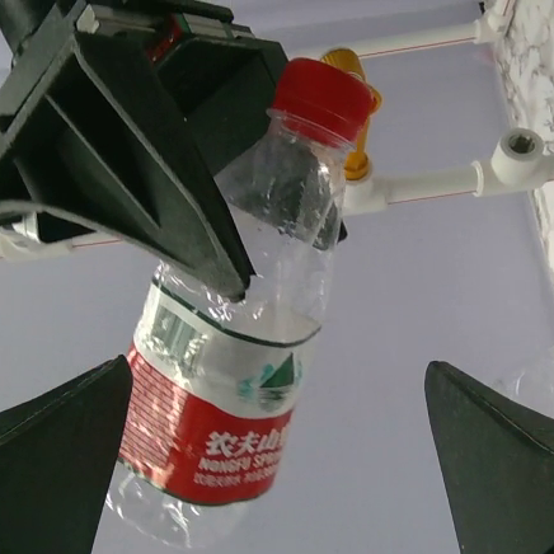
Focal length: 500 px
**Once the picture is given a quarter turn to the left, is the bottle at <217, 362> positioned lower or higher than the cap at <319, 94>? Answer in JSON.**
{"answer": "lower"}

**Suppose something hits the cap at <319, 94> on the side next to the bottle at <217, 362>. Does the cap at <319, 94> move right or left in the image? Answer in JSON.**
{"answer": "right"}

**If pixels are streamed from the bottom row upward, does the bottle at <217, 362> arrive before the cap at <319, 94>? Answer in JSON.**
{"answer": "yes"}

